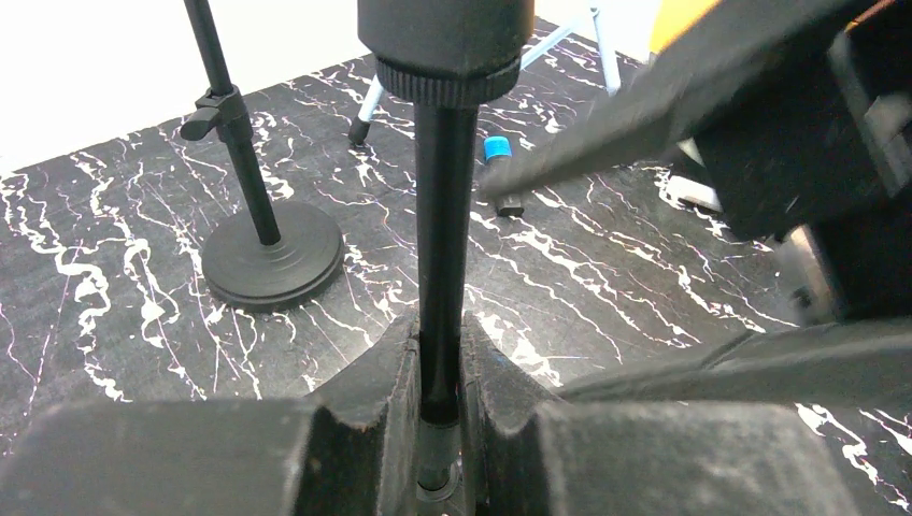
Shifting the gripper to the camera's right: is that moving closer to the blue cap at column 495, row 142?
yes
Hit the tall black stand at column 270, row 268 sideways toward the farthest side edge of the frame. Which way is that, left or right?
right
